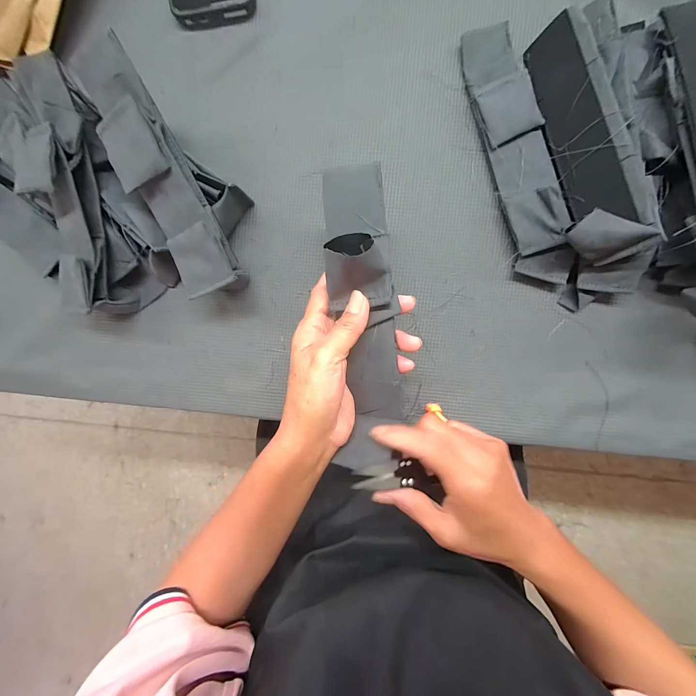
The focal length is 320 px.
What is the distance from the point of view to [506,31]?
0.933ft

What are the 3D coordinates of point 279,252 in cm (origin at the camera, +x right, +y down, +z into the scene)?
(-6.6, -9.3, 31.3)

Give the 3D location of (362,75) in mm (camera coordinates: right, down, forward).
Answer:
(13, -256, 300)

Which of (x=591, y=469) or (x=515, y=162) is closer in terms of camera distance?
(x=515, y=162)

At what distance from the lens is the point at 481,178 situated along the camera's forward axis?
0.30 meters

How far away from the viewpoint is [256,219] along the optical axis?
1.018 feet

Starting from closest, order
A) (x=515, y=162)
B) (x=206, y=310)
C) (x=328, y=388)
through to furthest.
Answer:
(x=328, y=388)
(x=515, y=162)
(x=206, y=310)

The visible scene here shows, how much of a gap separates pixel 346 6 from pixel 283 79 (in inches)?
3.26

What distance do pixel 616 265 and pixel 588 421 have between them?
146 mm

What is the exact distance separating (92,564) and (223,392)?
1787mm

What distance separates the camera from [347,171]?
23.6 centimetres

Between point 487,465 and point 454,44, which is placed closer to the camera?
point 487,465

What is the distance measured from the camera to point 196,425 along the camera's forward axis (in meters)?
1.23

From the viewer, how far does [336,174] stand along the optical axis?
237 mm

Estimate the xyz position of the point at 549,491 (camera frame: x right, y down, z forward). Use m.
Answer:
(0.753, 0.536, 1.195)

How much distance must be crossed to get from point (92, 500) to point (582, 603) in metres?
1.71

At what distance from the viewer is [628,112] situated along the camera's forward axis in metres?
0.24

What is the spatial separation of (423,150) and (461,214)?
0.07 m

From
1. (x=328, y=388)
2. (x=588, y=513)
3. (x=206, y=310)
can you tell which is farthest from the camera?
(x=588, y=513)

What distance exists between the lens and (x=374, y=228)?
0.783 ft

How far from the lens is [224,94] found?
11.99 inches

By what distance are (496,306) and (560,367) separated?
0.281ft

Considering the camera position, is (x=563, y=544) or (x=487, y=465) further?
(x=563, y=544)
